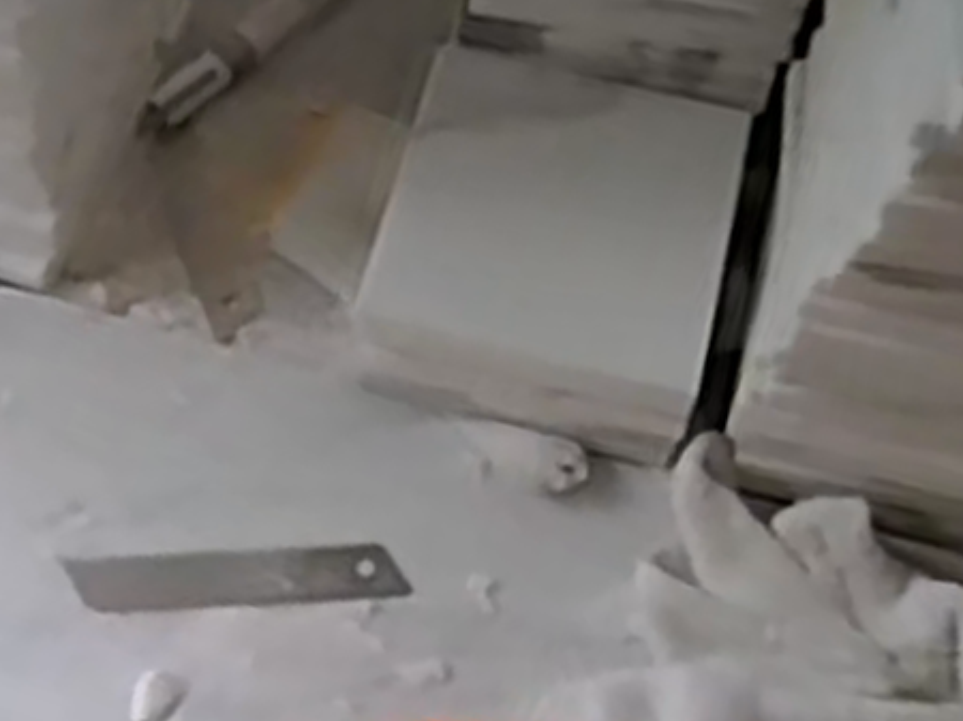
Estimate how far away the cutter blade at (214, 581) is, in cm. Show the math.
Edge pixels: (73, 587), (401, 569)
Actual size ~ 9.9 cm
Size in pixels = sqrt((401 - 73)**2 + (587 - 569)**2) = 328 px
Focal length ~ 1680 px
Depth = focal length * actual size / size in pixels = 1680 * 9.9 / 328 = 50.7 cm
